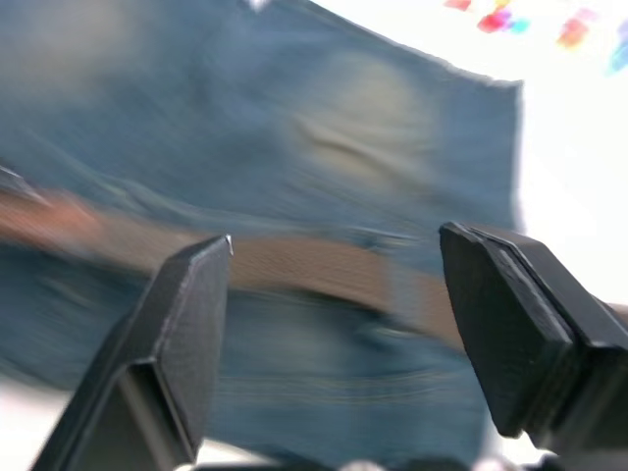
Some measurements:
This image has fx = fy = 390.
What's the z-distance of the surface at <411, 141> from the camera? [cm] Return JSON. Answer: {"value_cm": 30.9}
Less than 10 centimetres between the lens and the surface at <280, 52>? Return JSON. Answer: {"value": false}
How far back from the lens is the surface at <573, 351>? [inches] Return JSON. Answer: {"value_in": 2.3}
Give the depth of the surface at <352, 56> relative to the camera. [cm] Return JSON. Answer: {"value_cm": 36.1}
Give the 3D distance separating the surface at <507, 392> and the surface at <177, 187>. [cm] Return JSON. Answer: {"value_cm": 21.6}
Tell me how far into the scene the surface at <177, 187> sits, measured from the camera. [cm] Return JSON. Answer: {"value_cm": 24.0}
